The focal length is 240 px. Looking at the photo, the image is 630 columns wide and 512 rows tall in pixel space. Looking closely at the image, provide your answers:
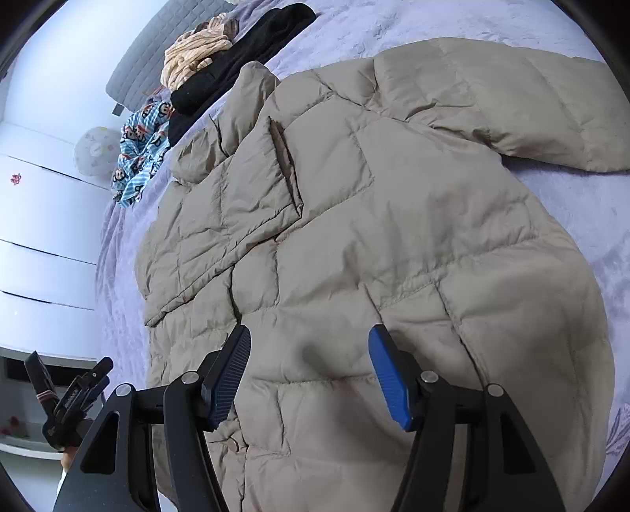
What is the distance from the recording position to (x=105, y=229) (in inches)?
32.94

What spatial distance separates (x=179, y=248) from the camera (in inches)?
11.97

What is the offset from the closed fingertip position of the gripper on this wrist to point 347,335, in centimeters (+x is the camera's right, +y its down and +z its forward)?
(2.3, 0.4, 1.1)

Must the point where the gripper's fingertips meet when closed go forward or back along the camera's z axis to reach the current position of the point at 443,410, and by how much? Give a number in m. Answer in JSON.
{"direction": "back", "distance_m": 0.074}

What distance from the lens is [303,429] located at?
13.3 cm

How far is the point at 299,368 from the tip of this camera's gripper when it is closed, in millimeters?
34

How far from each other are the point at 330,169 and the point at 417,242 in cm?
9.5

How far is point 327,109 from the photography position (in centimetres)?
19.6

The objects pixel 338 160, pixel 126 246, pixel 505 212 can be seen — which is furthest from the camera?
pixel 126 246

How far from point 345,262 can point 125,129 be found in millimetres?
955

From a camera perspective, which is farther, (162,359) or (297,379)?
(162,359)

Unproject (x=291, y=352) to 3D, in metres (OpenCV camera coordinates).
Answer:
(-0.010, 0.056, 0.154)

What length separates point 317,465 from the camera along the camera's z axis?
0.117m

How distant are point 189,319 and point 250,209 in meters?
0.158

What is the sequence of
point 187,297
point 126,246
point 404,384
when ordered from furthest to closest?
point 126,246 → point 187,297 → point 404,384

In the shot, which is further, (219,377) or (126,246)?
(126,246)

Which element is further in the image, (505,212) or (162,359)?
(162,359)

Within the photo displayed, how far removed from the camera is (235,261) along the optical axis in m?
0.236

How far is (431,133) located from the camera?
129 mm

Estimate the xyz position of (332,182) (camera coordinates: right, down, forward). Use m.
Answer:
(0.019, -0.065, 0.177)

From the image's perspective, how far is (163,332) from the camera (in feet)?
1.036

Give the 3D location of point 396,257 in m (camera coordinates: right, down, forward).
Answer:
(0.051, -0.006, 0.134)

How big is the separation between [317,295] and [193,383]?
10.9 cm

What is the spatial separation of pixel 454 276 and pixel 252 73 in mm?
329

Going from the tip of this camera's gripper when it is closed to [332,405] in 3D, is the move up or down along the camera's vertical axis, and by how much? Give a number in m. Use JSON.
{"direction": "down", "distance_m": 0.046}

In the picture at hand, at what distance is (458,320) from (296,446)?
0.131 m

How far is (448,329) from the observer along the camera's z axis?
11.1 centimetres
